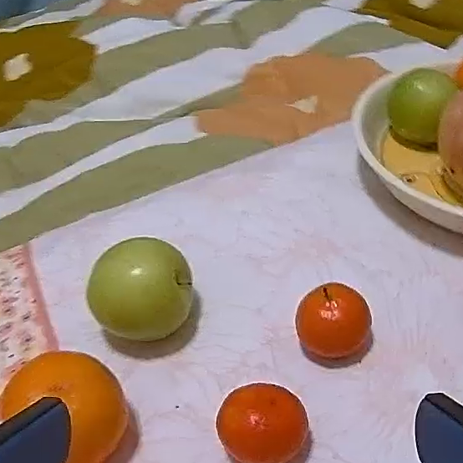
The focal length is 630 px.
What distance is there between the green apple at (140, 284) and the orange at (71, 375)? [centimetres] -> 6.1 cm
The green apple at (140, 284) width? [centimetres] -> 5.5 cm
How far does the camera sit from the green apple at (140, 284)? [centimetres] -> 30.9 cm
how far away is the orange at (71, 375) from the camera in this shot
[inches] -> 10.7 in
